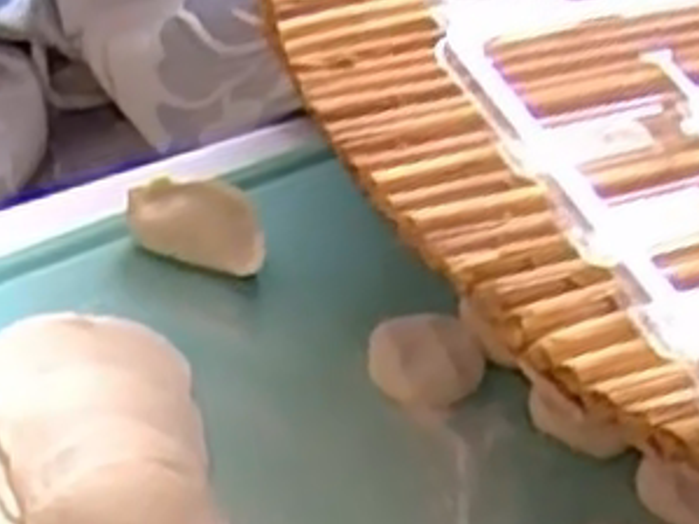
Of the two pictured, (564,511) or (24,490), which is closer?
(24,490)

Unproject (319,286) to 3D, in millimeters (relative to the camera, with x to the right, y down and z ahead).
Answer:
(-11, 9, 570)

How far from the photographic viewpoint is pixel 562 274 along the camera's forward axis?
16.56 inches

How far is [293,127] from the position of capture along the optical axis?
0.641 meters

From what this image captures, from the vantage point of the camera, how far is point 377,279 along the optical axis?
565mm

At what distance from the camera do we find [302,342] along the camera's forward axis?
54.7 centimetres

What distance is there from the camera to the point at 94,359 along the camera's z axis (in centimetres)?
52.1

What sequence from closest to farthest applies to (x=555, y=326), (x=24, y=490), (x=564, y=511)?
(x=555, y=326), (x=24, y=490), (x=564, y=511)

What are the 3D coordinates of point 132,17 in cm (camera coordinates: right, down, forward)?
(-9.5, -10.7, 67.7)

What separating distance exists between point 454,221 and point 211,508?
0.404 ft

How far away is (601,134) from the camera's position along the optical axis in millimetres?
469

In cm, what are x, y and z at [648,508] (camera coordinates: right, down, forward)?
(9.7, 8.0, 52.2)

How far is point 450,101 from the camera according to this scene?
46.8 cm

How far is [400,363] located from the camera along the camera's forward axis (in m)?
0.543

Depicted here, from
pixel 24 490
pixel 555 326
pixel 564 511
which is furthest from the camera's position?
pixel 564 511

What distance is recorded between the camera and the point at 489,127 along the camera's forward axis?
465 millimetres

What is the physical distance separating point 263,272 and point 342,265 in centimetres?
3.0

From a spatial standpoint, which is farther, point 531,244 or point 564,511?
point 564,511

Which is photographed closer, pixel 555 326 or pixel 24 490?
pixel 555 326

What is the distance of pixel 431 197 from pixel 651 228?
60mm

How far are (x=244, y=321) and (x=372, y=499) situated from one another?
3.41 inches

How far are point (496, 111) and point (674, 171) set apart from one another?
5.4cm
